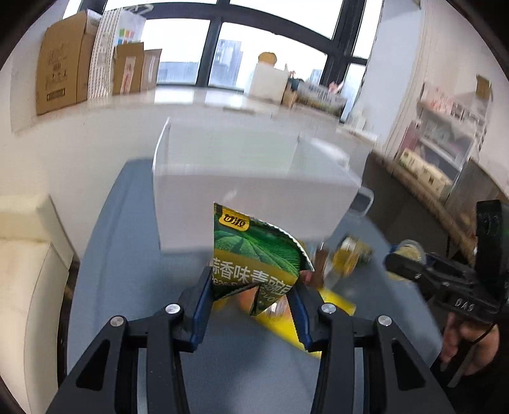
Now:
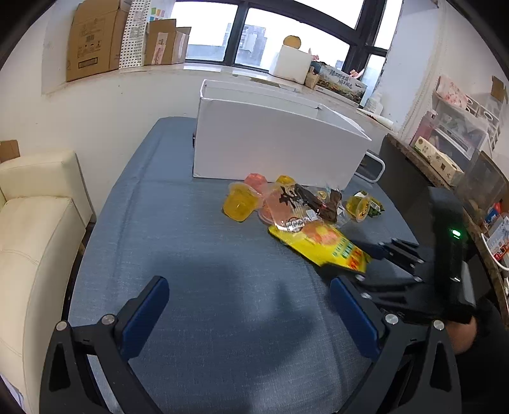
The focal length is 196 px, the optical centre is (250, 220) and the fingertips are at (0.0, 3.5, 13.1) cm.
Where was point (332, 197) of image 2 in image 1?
[318, 261]
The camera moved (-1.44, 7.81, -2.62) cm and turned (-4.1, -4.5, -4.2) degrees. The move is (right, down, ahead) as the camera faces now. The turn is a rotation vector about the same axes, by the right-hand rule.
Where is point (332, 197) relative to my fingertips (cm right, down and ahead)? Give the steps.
Same point in image 1: (318, 261)
Lens distortion: small
With the camera's turn undone = (318, 261) rotated by (4.1, 4.5, 4.2) degrees = (332, 253)
Parallax in y = 253 - 197 = 56 px
Pixels from centre = 253 - 220 = 33 px
Depth = (focal length * move down - pixels from centre * move ahead) / parallax = (196 * 7.81 - 33 * (-2.62)) / 56 = (1530.76 - (-86.46)) / 56 = 1617.22 / 56 = 28.9 cm
Right of the camera ≈ 12.9 cm
Down from the camera ≈ -3.6 cm
From the fingertips = (right, down, depth) - fingertips = (12.9, -3.6, 28.9) - (0.0, 3.5, 13.1) = (12.9, -7.1, 15.8) cm
Between the fingers? no
